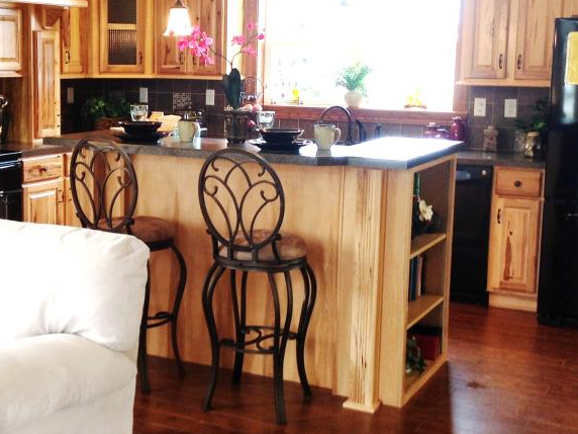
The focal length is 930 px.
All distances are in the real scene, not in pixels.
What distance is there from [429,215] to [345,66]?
7.85 ft

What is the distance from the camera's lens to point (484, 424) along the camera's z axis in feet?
12.4

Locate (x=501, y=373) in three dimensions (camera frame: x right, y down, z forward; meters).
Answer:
(0.98, 0.72, 4.42)

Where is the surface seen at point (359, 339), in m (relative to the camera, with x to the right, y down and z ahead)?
(0.28, 0.50, 3.84)

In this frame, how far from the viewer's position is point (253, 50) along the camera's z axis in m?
6.53

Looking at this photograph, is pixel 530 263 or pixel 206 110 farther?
pixel 206 110

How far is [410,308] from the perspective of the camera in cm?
410

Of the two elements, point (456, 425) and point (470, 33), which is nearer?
point (456, 425)

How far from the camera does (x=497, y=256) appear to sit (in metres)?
5.54

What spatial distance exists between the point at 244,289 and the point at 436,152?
39.4 inches

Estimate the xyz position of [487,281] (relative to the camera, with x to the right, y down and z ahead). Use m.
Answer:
(1.16, 0.38, 5.58)

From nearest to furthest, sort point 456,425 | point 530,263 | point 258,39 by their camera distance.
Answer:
point 456,425
point 530,263
point 258,39

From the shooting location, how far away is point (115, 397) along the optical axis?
2.79 m

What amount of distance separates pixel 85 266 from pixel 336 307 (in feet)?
4.86

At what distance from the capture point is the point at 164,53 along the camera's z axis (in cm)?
652

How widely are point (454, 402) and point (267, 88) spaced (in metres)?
3.26

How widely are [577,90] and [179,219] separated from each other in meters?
2.34

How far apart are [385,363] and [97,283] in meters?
1.56

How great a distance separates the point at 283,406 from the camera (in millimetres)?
3677

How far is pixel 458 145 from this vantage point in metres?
4.31

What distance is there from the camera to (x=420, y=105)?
618cm

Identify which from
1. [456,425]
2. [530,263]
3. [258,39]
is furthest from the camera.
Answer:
[258,39]

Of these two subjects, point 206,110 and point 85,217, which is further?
point 206,110
